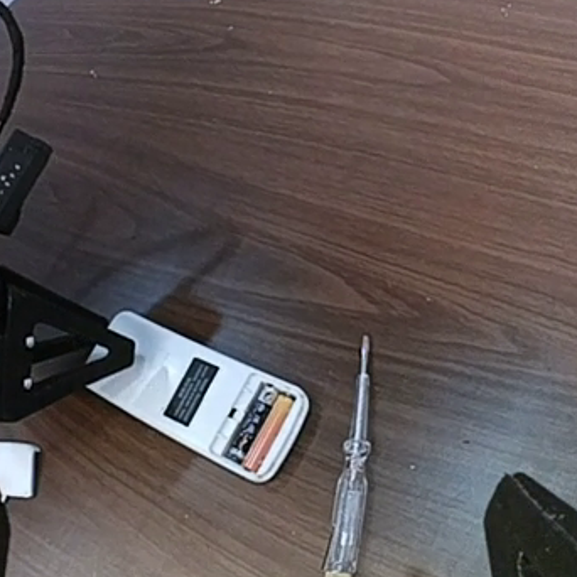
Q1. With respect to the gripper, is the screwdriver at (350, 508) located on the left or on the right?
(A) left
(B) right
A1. B

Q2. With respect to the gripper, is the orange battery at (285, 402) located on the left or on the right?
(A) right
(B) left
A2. A

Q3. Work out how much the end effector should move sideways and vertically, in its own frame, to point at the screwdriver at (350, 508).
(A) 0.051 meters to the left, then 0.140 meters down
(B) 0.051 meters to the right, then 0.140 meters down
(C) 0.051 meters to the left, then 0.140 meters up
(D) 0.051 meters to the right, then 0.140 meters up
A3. B

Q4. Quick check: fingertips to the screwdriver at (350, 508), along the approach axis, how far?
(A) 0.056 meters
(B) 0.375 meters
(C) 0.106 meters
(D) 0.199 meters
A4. C

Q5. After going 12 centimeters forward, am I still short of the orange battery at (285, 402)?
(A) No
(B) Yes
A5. B

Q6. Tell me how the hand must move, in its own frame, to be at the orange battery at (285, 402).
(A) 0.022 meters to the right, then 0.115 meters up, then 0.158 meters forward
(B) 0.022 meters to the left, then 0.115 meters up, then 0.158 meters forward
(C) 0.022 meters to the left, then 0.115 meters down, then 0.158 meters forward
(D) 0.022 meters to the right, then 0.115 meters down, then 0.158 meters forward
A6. D

